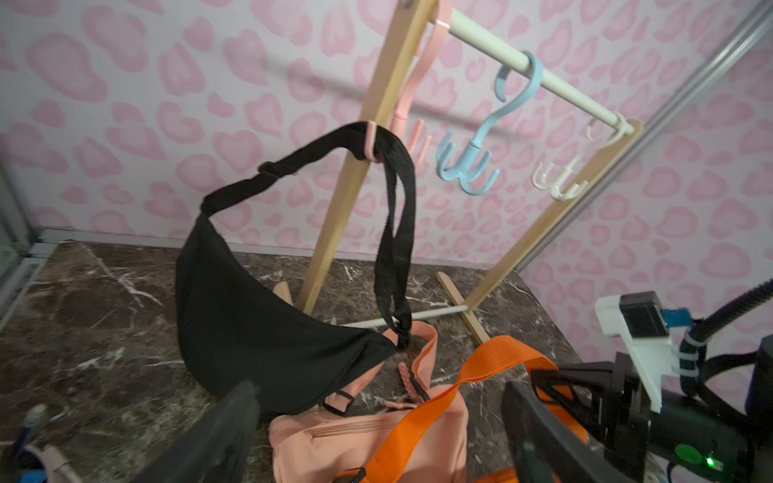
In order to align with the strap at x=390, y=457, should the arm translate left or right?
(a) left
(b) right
(b) right

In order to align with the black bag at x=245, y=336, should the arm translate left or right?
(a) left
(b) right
(a) left

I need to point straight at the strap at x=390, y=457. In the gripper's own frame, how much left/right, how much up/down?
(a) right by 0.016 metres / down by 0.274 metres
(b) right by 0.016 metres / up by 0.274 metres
(a) right by 0.016 metres / down by 0.274 metres

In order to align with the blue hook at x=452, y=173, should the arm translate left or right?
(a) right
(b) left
(a) right

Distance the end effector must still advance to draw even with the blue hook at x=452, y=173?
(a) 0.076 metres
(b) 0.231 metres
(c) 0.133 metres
(b) 0.231 metres

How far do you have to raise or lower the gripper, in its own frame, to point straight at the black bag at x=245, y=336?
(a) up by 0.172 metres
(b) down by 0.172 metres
(b) down by 0.172 metres

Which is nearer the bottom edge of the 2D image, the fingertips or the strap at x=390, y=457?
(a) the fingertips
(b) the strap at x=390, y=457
(b) the strap at x=390, y=457

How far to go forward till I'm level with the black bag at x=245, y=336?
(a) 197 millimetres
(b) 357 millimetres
(a) 197 millimetres

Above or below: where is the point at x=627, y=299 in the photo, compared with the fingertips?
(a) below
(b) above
(b) above

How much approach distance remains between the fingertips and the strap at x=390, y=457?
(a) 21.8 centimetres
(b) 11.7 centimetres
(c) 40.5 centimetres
(b) 11.7 centimetres

